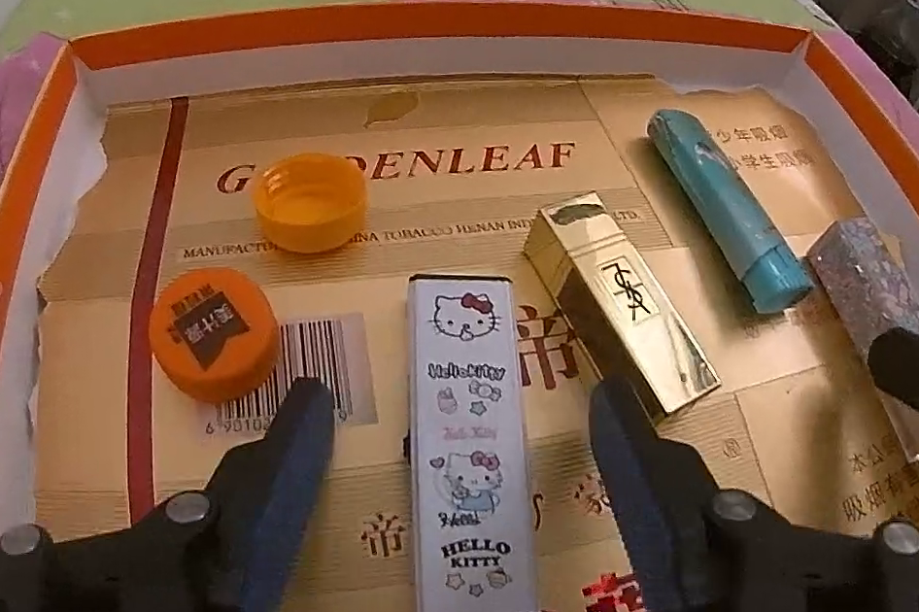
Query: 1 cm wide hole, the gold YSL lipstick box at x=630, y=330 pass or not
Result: no
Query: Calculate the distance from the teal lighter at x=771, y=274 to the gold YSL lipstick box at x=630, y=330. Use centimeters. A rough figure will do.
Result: Around 6 cm, point to point.
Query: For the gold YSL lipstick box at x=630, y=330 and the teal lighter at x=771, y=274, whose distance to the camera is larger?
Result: The teal lighter, it's more distant.
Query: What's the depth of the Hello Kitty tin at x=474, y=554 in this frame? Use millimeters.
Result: It's roughly 104 mm from the lens.
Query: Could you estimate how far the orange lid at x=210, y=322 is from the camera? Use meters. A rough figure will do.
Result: Roughly 0.12 m.
